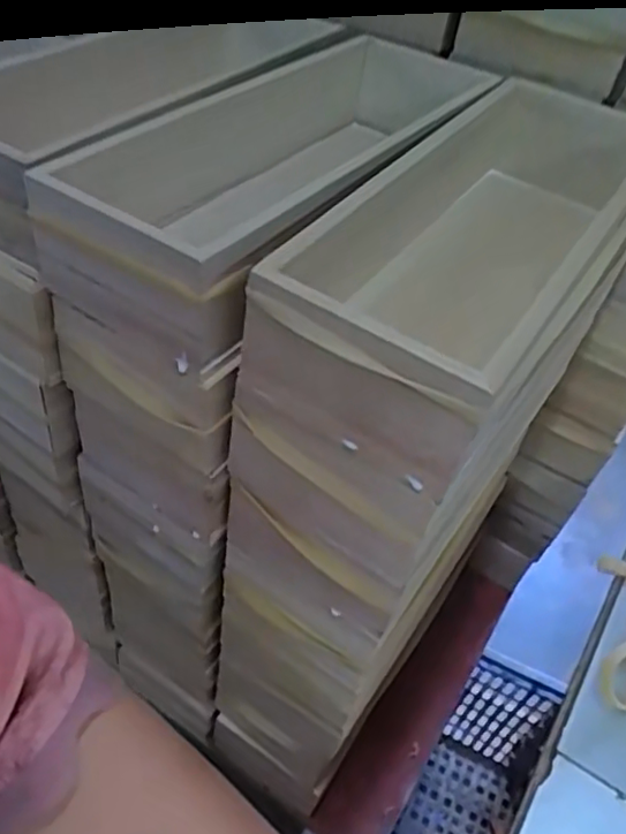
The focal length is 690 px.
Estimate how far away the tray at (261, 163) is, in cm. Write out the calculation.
Edge pixels: (83, 241), (491, 75)
Physical size ≈ 24.5 cm
Size in pixels = sqrt((491 - 83)^2 + (241 - 75)^2) = 440 px
Distance from the camera = focal length * physical size / size in pixels = 690 * 24.5 / 440 = 38.4 cm
